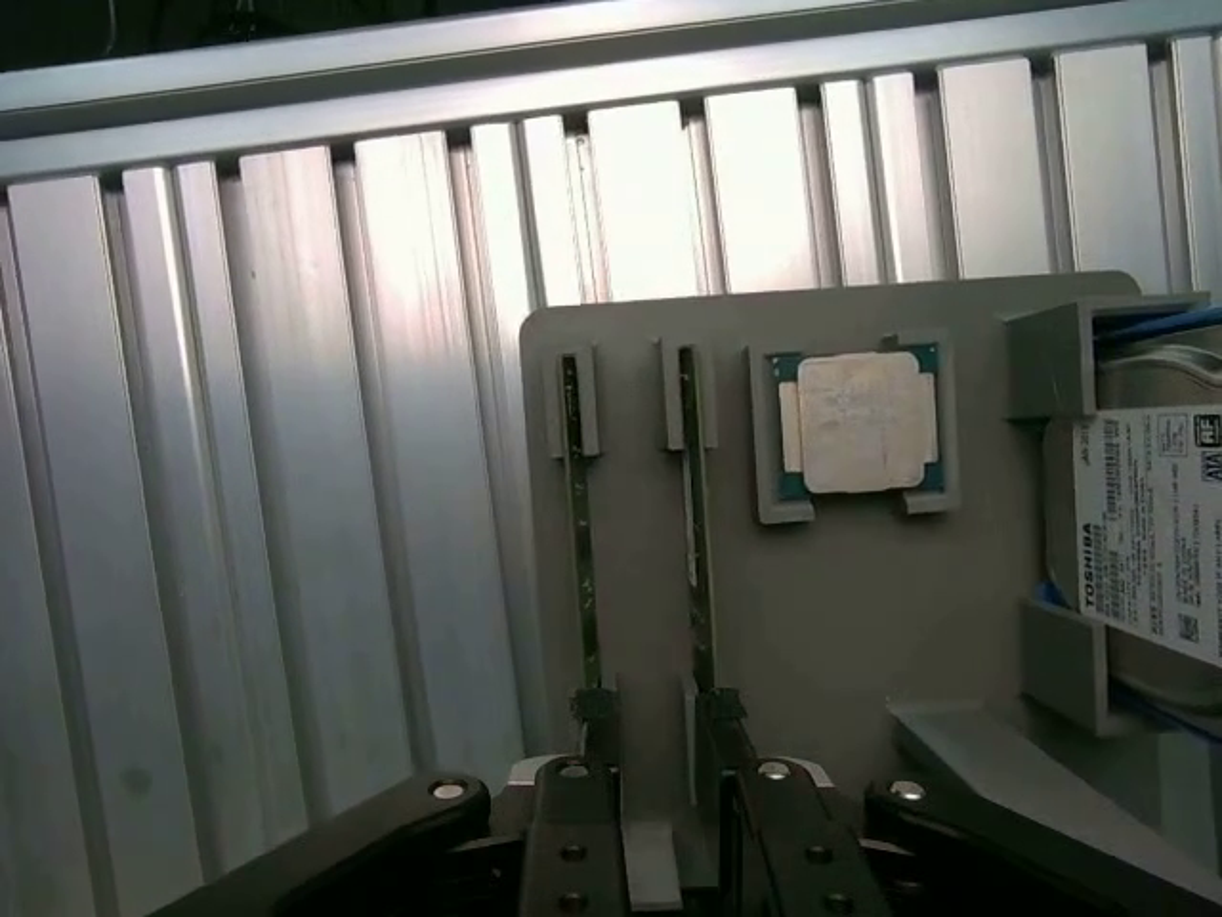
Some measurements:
With the camera looking straight north, which compass direction, west or east, leads from the white-labelled hard drive toward the square silver processor chip @ [860, 426]?
=> west
To find the white-labelled hard drive in the image after spotting the square silver processor chip @ [860, 426], should I look right or left?
=> right
To set a sponge in the same half of the image as the part of the grey plastic holder @ [841, 631], should the robot put it in the right or left half?
=> right
